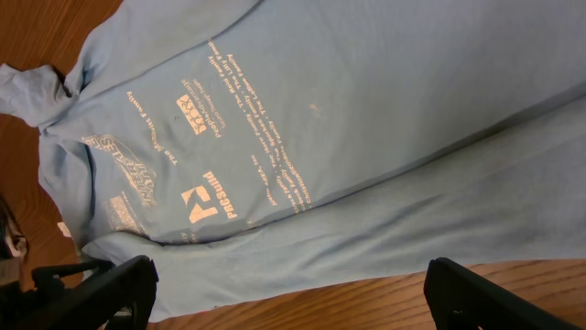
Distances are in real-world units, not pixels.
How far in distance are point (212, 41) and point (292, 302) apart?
279 mm

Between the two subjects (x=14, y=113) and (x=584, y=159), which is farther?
(x=14, y=113)

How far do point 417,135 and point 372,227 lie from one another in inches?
3.53

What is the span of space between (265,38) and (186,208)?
211 millimetres

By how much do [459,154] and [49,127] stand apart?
46.5 centimetres

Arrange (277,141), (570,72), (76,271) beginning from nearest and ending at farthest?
(570,72) → (277,141) → (76,271)

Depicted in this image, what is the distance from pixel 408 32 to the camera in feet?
0.66

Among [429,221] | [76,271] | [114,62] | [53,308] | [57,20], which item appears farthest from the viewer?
[76,271]

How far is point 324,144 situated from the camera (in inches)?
9.90

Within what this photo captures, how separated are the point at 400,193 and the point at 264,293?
0.20m

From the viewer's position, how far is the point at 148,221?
0.38m

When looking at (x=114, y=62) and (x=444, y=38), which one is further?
(x=114, y=62)

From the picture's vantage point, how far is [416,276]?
25.9 cm

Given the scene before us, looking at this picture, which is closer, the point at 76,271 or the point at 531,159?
the point at 531,159

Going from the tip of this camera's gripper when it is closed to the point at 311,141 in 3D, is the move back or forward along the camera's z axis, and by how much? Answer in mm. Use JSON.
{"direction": "forward", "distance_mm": 161}

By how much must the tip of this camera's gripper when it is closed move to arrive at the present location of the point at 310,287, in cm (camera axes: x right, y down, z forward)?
(2.1, 9.4, 21.4)

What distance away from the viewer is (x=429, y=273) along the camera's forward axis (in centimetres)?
9.4

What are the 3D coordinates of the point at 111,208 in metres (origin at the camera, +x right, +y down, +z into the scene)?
(-0.246, 0.061, 0.406)

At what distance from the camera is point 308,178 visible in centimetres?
26.8

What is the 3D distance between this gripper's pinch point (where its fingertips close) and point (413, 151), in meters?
0.17

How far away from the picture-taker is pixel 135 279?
3.29 inches

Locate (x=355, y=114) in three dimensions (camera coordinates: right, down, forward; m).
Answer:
(0.051, -0.039, 0.233)

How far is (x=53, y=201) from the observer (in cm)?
46.9

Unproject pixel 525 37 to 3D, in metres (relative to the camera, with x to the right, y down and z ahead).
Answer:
(0.142, -0.076, 0.178)

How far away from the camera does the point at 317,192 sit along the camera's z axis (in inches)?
10.61

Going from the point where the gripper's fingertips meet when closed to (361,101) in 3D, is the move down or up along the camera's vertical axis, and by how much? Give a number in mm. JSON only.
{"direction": "up", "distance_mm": 83}

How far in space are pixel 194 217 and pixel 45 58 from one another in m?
0.27
